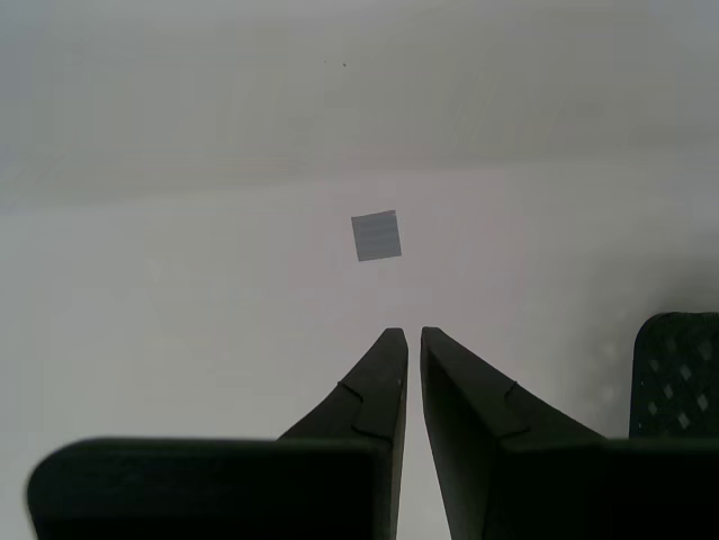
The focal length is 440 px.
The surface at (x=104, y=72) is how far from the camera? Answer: About 218 millimetres.
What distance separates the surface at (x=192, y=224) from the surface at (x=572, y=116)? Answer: About 222 millimetres.
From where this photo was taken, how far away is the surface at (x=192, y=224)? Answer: About 223 millimetres.
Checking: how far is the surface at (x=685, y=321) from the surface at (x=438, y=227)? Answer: About 148 millimetres.
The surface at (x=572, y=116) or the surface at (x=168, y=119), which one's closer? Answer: The surface at (x=168, y=119).
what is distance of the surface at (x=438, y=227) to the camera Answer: About 243 millimetres.
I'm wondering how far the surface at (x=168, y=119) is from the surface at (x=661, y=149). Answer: About 284 millimetres.
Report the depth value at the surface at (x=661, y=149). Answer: About 266 millimetres.
